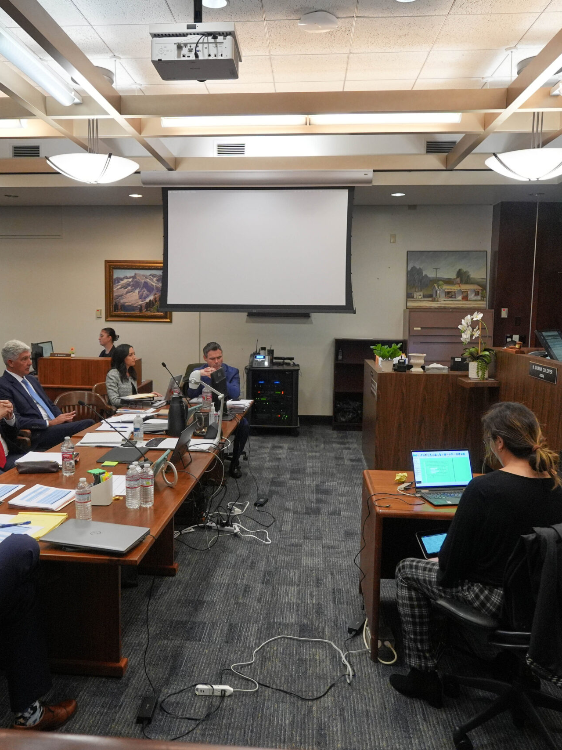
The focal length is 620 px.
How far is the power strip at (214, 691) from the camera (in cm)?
276.3
